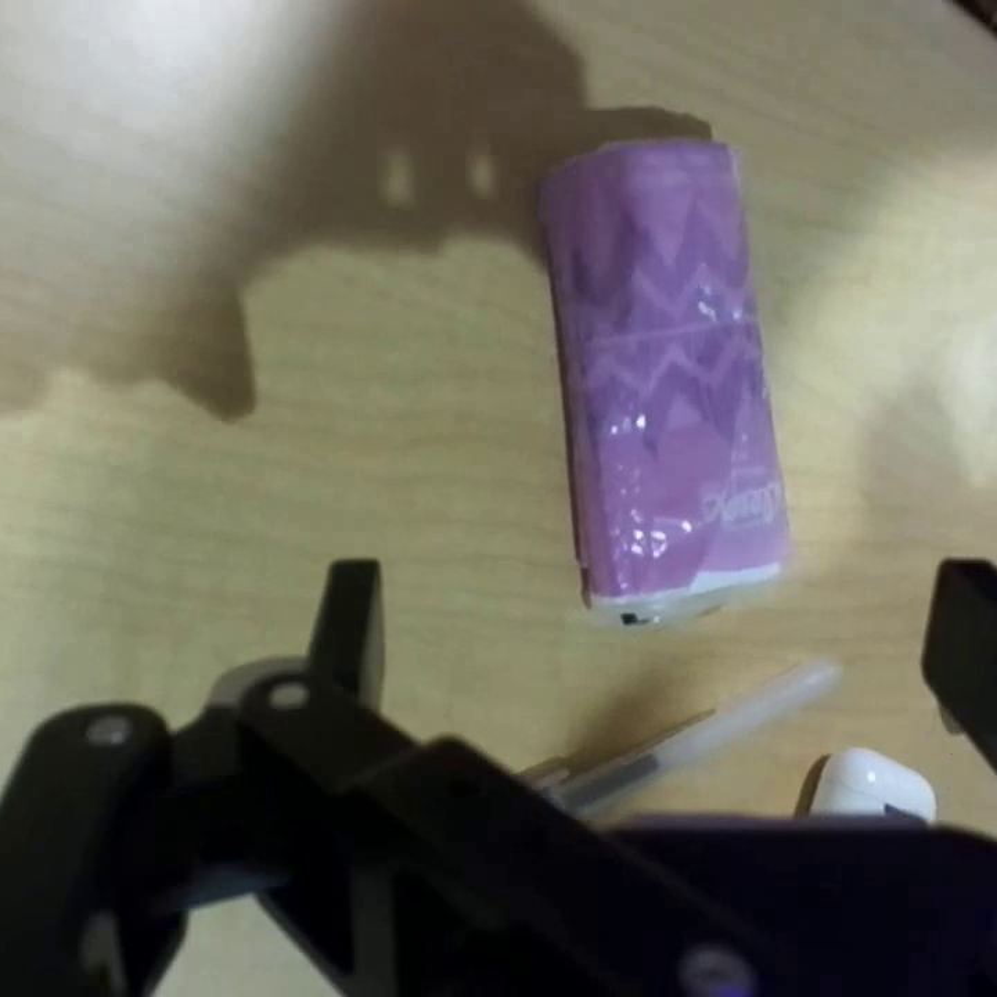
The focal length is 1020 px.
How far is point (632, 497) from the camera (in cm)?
24.2
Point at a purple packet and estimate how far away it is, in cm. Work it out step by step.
Pixel: (677, 489)
Edges: (565, 392), (761, 367)
Size in pixels = √((761 − 565)² + (392 − 367)²) = 198 px
True size ≈ 5.1 cm
Depth = focal length × true size ÷ size in pixels = 1020 × 5.1 ÷ 198 = 26.3 cm
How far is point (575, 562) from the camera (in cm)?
25.7
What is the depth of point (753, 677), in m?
0.293
